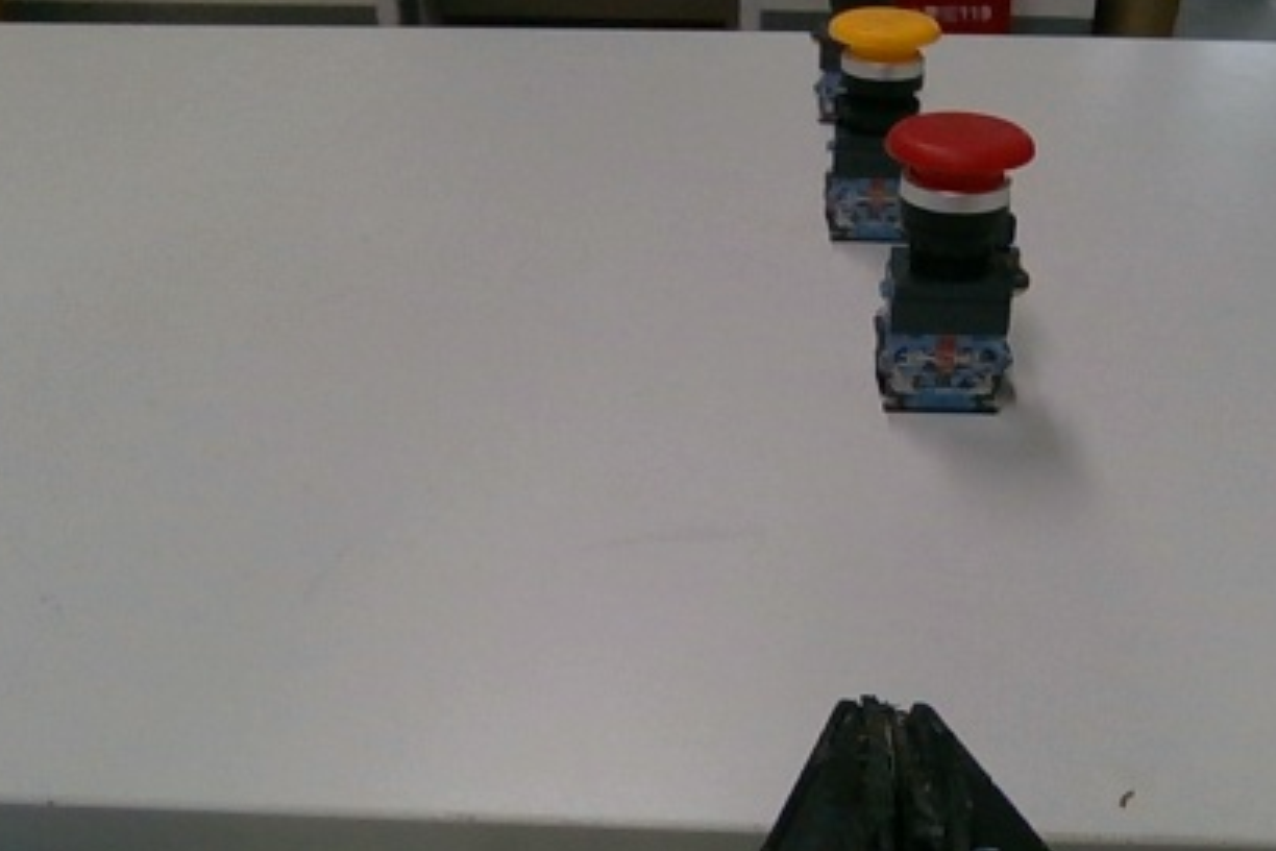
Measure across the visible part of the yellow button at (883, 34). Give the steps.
True span ≈ 3.8 cm
Opposite edges: (830, 34), (939, 34)
Apparent span = 939 - 830 = 109 px
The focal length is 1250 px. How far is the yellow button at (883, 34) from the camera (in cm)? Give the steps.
Depth = focal length · true span / apparent span = 1250 · 3.8 / 109 = 43.6 cm
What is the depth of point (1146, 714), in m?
0.255
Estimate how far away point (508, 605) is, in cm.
28.2
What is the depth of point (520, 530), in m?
0.307
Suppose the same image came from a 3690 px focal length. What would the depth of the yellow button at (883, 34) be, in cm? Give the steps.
Depth = focal length · true span / apparent span = 3690 · 3.8 / 109 = 128.6 cm
